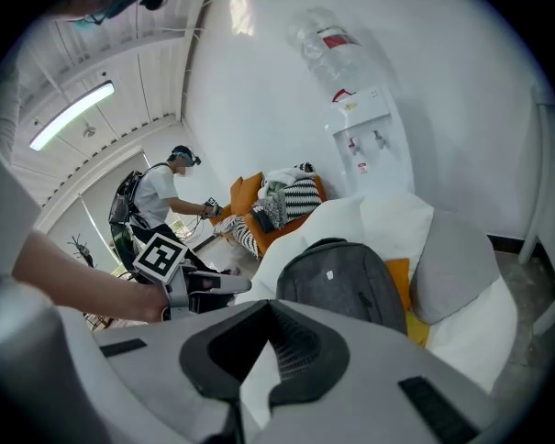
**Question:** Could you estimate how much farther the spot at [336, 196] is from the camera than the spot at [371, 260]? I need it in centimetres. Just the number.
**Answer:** 70.6

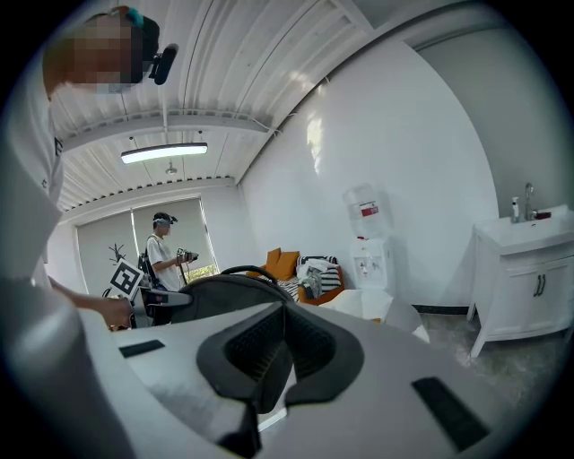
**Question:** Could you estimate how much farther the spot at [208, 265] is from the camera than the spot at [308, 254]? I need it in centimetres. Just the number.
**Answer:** 88.8

